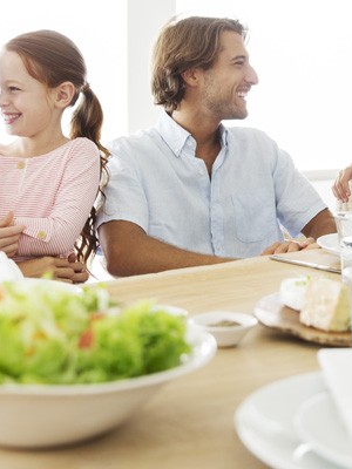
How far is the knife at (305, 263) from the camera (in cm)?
176.8
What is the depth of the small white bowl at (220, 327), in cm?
118.0
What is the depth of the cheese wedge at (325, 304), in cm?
116.2
